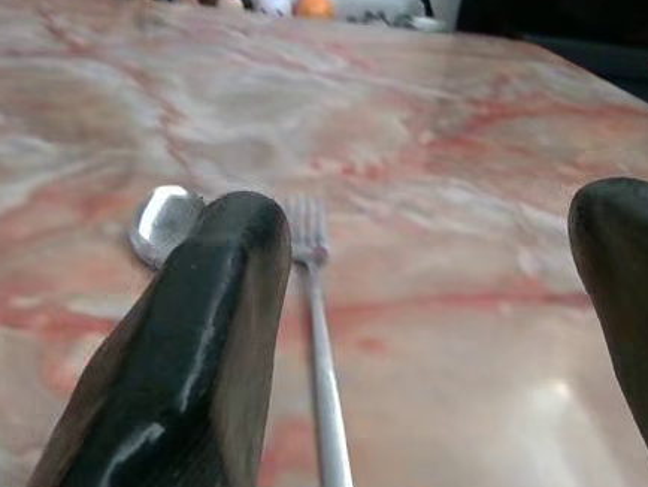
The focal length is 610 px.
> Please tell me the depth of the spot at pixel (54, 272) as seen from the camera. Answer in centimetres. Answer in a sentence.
The distance from the camera to the spot at pixel (54, 272) is 28.2 centimetres.
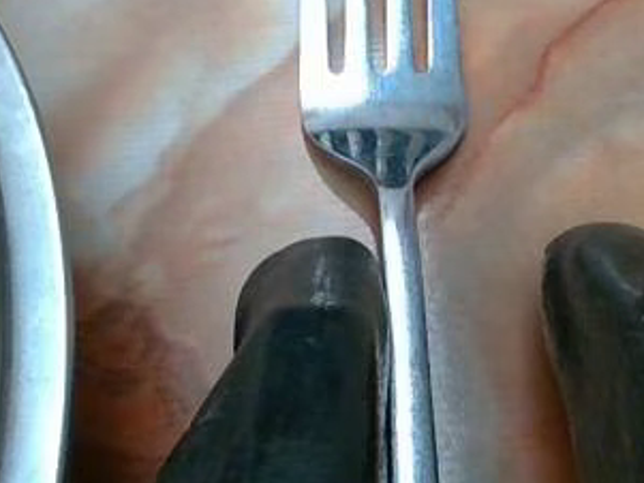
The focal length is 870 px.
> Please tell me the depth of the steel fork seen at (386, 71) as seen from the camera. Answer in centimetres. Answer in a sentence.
The distance from the camera to the steel fork seen at (386, 71) is 12.3 centimetres.
